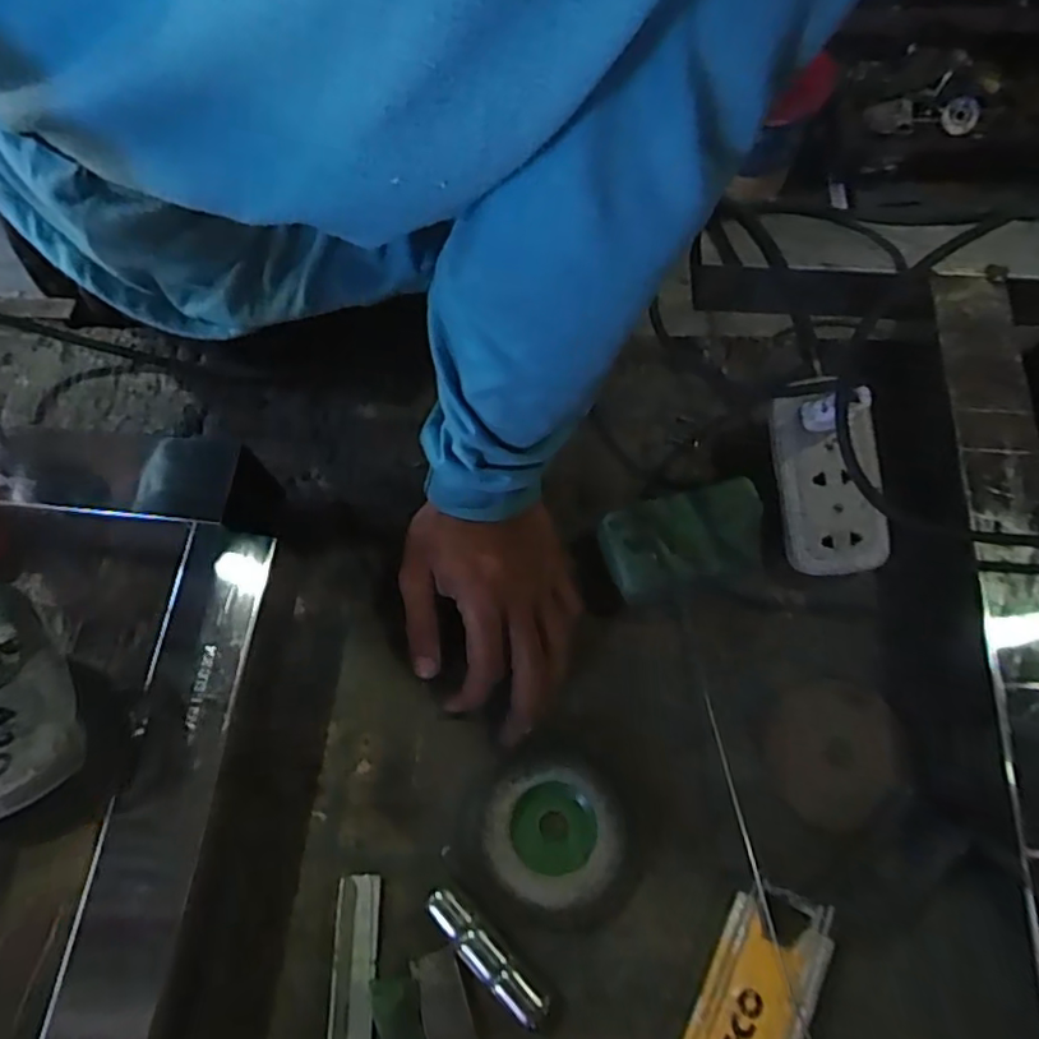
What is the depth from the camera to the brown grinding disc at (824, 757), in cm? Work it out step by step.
Edge pixels: (834, 681), (834, 834)
Physical size parallel to the image plane: about 8.6 cm
Size in pixels = 834 - 681 = 153 px
Focal length: about 730 px
Depth = focal length * physical size / size in pixels = 730 * 8.6 / 153 = 41.0 cm
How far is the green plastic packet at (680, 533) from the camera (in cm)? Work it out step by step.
Edge pixels: (602, 555), (763, 508)
Physical size parallel to the image plane: about 10.4 cm
Size in pixels = sqrt((763 - 602)^2 + (555 - 508)^2) = 168 px
Depth = focal length * physical size / size in pixels = 730 * 10.4 / 168 = 45.2 cm
